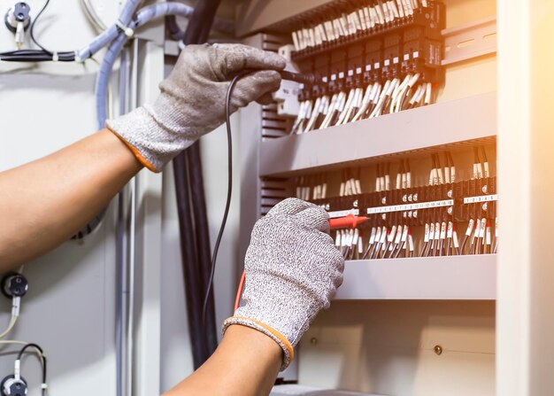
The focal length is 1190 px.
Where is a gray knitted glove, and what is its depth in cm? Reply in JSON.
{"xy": [196, 99], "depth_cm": 140.6}
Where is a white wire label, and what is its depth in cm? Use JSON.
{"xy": [410, 206], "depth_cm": 137.7}
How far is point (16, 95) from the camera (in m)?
1.427
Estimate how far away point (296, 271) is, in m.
1.291
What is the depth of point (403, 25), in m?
1.387
